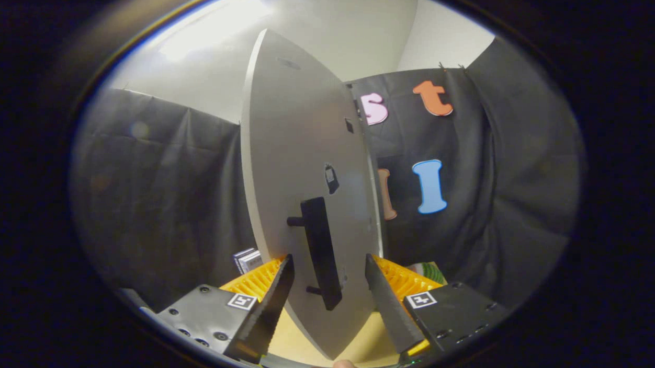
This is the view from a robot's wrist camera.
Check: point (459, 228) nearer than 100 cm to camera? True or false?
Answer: true
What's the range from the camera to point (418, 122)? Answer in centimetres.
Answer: 74.1 cm
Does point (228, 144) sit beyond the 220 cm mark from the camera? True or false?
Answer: false
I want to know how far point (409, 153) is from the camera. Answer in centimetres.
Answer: 79.0 cm
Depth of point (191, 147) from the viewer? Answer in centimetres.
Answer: 76.2 cm
